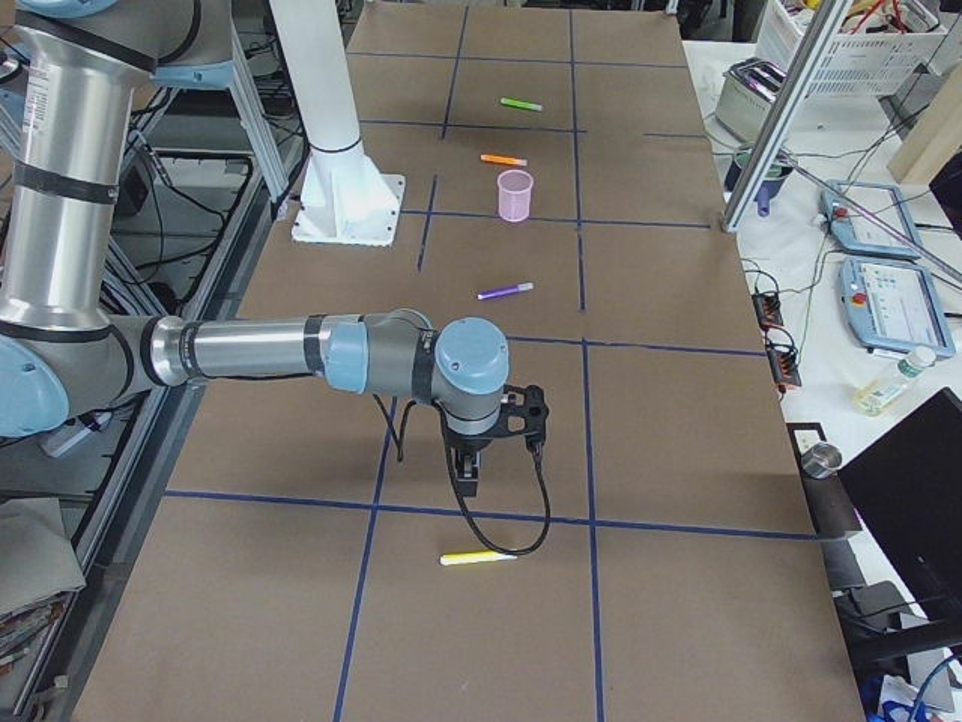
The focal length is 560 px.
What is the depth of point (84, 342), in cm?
60.1
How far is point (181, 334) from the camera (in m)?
0.719
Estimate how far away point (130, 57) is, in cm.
54.1
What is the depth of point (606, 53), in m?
1.967
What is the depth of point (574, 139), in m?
1.684
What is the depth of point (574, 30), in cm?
206.6
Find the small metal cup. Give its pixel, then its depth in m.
(821, 461), 1.087 m
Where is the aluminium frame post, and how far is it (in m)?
(794, 100), 1.130 m
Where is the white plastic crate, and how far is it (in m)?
(878, 47), 1.842 m
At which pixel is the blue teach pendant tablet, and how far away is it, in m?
(865, 218), 1.509 m
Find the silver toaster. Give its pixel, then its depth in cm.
(749, 87), 177.2 cm
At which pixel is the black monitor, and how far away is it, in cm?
(905, 488), 85.8 cm
